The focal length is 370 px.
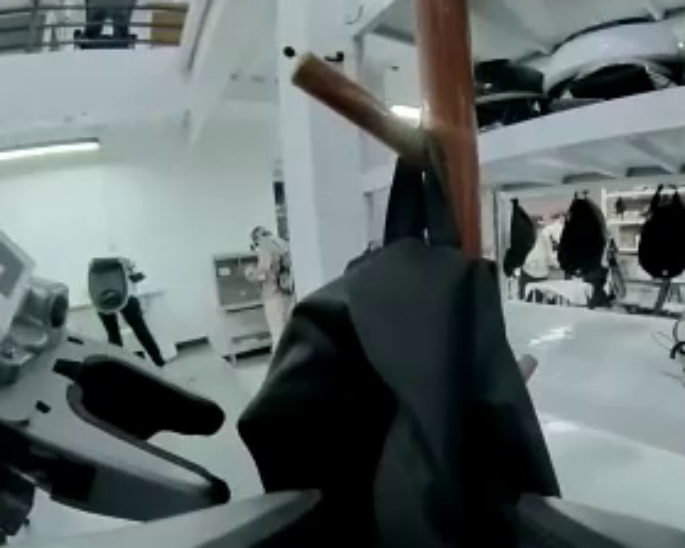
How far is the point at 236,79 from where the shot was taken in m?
3.316

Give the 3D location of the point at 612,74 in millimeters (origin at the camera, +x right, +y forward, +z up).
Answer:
(395, 445, 321)

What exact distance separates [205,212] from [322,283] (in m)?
3.800

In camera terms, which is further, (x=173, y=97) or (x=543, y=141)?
(x=173, y=97)

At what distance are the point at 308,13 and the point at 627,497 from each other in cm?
125.5

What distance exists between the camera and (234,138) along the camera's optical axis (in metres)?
4.455

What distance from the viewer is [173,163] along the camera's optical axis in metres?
4.172

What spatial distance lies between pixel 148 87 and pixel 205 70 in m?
0.932

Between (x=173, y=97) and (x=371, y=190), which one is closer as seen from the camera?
(x=371, y=190)

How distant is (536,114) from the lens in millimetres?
702

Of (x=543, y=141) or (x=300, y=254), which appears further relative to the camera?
(x=300, y=254)

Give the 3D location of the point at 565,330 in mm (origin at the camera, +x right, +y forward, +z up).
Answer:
(563, 821, -138)

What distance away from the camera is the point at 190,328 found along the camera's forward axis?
14.332 ft

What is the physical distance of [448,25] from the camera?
19.1cm

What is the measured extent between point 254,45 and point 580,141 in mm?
2752

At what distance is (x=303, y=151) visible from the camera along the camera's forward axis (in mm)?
1016

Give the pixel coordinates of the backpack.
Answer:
[396,480]

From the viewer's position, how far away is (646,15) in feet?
2.307
